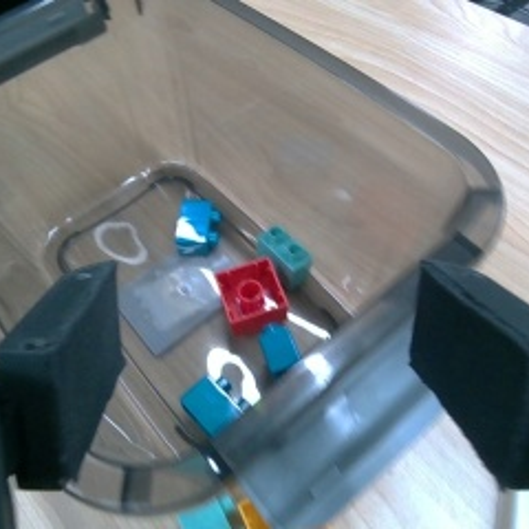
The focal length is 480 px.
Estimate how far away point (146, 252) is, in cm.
30.4
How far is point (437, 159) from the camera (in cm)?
16.5
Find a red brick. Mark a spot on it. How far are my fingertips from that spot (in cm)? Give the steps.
Where the fingertips would meet: at (265, 292), depth: about 11.2 cm
Red brick: at (254, 296), depth: about 26.4 cm
Forward = object depth - fingertip depth = 26.4 - 11.2 = 15.2 cm
Right of the fingertips: about 0.6 cm
Down from the fingertips: about 1.1 cm
Distance = sqrt(forward^2 + right^2 + down^2) = sqrt(15.2^2 + 0.6^2 + 1.1^2) = 15.3 cm
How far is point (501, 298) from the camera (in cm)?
8.1
